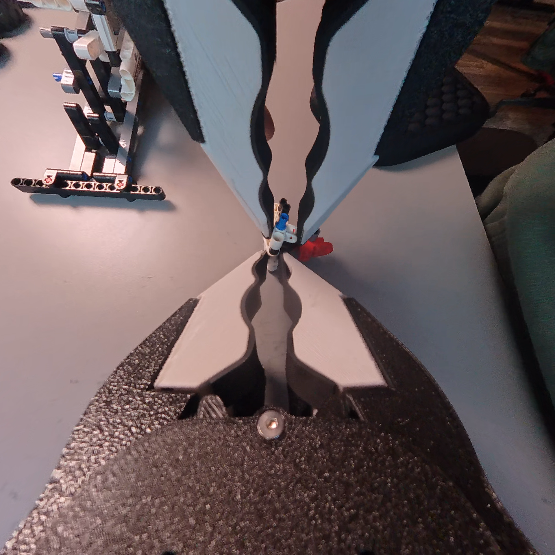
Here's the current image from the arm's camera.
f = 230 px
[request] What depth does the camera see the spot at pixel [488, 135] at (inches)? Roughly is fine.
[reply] 14 inches.
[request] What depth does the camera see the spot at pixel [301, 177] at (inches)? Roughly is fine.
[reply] 8 inches.
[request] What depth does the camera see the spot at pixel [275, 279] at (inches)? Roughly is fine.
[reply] 7 inches.
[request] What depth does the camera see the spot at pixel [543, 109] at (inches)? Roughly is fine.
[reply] 56 inches.
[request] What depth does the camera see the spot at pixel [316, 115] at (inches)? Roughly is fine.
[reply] 9 inches.
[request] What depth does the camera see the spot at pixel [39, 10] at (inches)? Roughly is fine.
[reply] 10 inches.
